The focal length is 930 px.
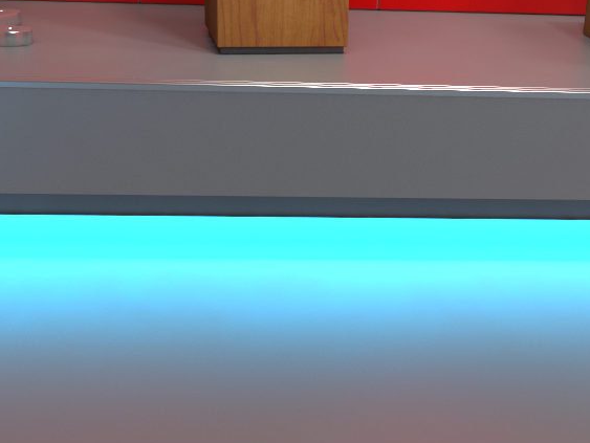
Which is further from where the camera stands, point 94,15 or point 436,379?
point 94,15

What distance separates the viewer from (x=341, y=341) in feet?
3.57

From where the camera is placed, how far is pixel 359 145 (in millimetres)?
1238

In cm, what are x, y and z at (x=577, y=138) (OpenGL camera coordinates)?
(38, 11, -123)

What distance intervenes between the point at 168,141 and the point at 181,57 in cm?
22

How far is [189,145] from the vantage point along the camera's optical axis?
1238mm

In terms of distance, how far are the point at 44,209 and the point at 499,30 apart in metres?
0.88

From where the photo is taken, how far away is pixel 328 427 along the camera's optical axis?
0.92 meters

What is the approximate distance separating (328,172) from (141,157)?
25 centimetres

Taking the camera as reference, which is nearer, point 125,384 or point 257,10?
point 125,384

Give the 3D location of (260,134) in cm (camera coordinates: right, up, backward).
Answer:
(-5, 12, -123)

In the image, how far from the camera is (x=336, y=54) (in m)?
1.45

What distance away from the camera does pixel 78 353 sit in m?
1.06

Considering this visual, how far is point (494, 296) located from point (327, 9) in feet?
1.72

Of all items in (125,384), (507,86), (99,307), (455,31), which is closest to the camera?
(125,384)

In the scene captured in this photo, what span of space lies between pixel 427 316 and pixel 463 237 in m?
0.29

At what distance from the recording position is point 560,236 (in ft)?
4.63

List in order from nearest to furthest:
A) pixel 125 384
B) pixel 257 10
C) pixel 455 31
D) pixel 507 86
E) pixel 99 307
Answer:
pixel 125 384 < pixel 99 307 < pixel 507 86 < pixel 257 10 < pixel 455 31

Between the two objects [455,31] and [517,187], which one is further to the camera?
[455,31]

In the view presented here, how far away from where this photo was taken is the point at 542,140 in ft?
4.05

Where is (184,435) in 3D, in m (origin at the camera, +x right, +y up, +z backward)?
(-0.10, -0.20, -0.91)

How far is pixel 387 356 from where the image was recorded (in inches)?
41.5

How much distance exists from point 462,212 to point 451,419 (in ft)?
1.97
